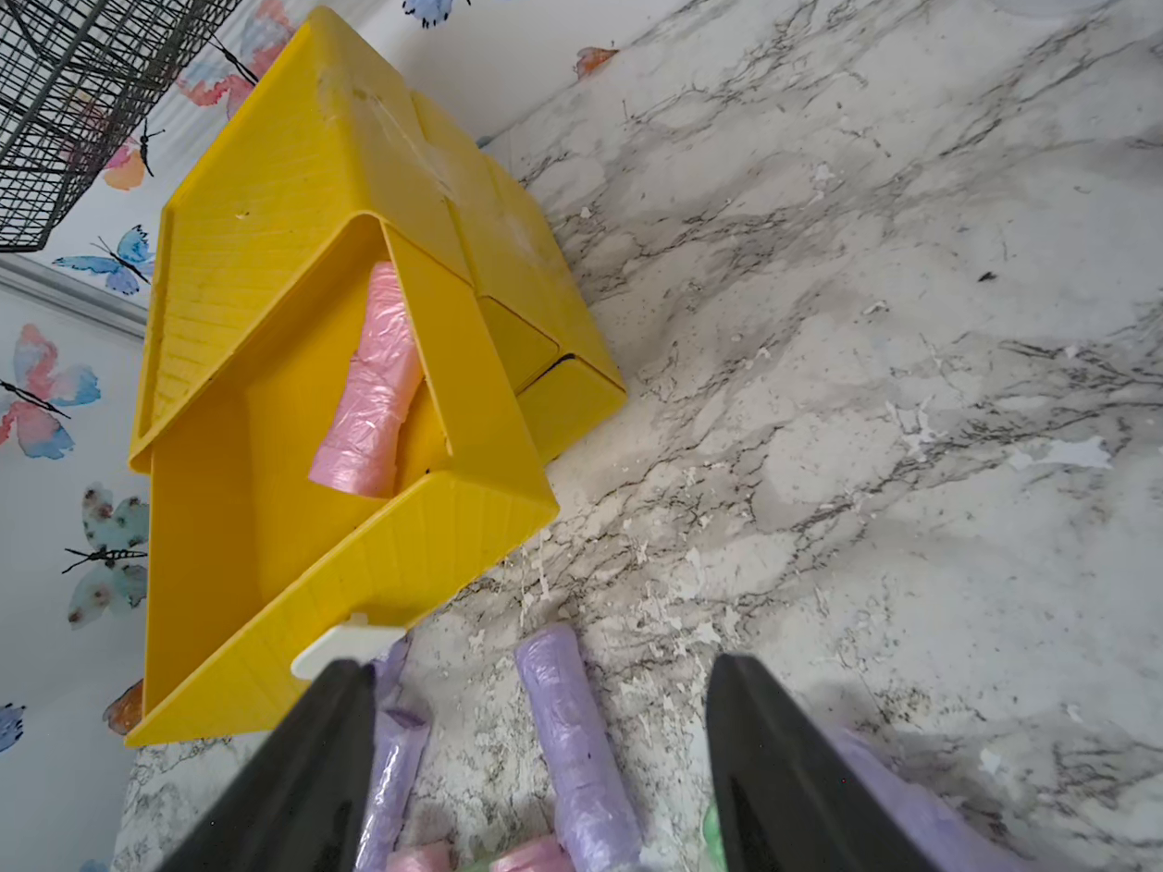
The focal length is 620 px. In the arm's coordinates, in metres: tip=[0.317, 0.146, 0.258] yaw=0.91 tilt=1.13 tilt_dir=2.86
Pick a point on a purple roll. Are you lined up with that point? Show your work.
Purple roll: pixel (596, 816)
Spot straight below the gripper: (889, 727)
Error right in the picture ~ -0.131 m
Error up in the picture ~ -0.035 m
Picture right, in the arm's axes = (cos(yaw), sin(yaw)) = (cos(0.91), sin(0.91)) = (0.614, 0.790)
Picture up, in the arm's axes = (-sin(yaw), cos(yaw)) = (-0.790, 0.614)
Move = error right * picture right + error up * picture up = -0.131 * (0.614, 0.790) + (-0.035) * (-0.790, 0.614) = (-0.053, -0.125) m
Target = tip + move = (0.317, 0.146) + (-0.053, -0.125) = (0.264, 0.021) m
Distance to move = sqrt((-0.053)**2 + (-0.125)**2) = 0.136 m
Lined up (within 0.02 m)? 0.136 >= 0.02, so no
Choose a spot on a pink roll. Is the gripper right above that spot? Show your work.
Pink roll: pixel (355, 458)
Spot straight below the gripper: (889, 727)
Error right in the picture ~ -0.151 m
Error up in the picture ~ 0.093 m
Picture right, in the arm's axes = (cos(yaw), sin(yaw)) = (cos(0.91), sin(0.91)) = (0.614, 0.790)
Picture up, in the arm's axes = (-sin(yaw), cos(yaw)) = (-0.790, 0.614)
Move = error right * picture right + error up * picture up = -0.151 * (0.614, 0.790) + 0.093 * (-0.790, 0.614) = (-0.166, -0.062) m
Target = tip + move = (0.317, 0.146) + (-0.166, -0.062) = (0.151, 0.084) m
Distance to move = sqrt((-0.166)**2 + (-0.062)**2) = 0.177 m
Lined up (within 0.02 m)? 0.177 >= 0.02, so no
